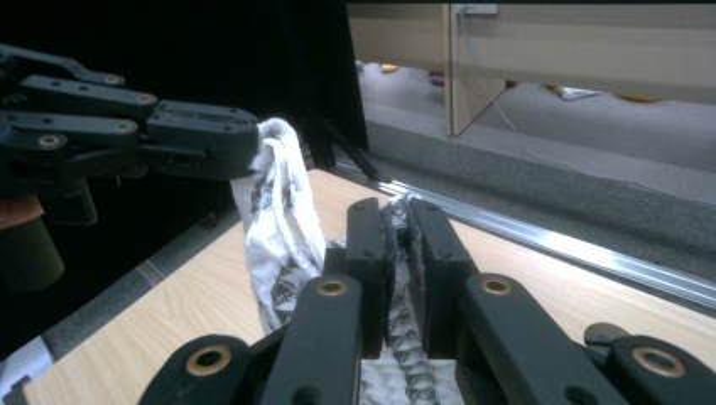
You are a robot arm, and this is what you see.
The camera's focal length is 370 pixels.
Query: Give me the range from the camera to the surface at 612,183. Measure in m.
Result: The depth is 1.398 m.
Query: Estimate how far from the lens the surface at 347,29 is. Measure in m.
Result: 1.398 m from the camera.
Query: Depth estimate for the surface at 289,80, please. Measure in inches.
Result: The depth is 58.1 in.
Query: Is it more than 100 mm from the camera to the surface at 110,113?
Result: Yes
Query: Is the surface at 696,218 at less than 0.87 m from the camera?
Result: No
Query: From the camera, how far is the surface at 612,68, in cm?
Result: 124.9 cm.
